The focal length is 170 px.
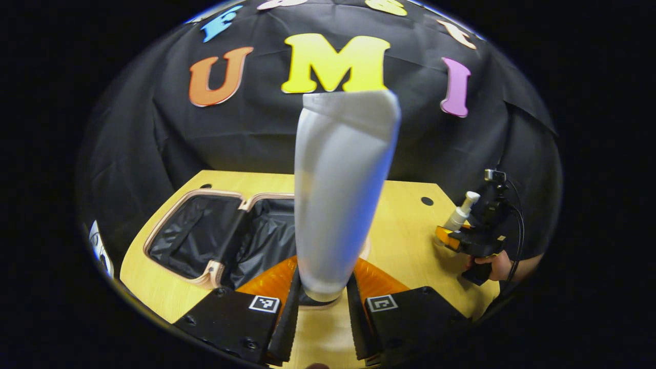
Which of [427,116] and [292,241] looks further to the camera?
[427,116]

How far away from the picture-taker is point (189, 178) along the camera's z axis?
0.621 m

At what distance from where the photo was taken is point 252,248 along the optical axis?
0.299m

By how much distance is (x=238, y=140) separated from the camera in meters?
0.512

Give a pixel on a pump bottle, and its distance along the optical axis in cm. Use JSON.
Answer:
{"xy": [460, 210], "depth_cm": 29.3}

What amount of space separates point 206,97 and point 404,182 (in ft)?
2.943

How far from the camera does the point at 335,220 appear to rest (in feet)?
0.218

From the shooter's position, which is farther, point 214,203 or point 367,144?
point 214,203

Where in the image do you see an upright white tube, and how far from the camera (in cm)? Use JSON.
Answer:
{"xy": [341, 195], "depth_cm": 6.1}

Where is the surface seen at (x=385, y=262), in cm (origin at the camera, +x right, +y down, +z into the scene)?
(13.1, 19.5, 31.2)

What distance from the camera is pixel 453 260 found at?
29.5 cm

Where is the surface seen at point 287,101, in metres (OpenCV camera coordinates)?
(-0.124, -0.301, 0.435)

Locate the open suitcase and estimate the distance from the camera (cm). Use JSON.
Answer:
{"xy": [216, 238], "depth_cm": 27.2}

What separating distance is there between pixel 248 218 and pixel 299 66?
0.513 m

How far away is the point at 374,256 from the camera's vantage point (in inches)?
12.87

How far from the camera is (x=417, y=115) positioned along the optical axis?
0.440 meters

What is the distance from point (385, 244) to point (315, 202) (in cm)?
36.1

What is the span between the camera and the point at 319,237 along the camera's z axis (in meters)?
0.073

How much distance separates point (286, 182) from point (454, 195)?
0.796m

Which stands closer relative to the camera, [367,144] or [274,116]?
[367,144]

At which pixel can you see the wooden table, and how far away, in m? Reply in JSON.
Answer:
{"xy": [404, 240], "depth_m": 0.369}
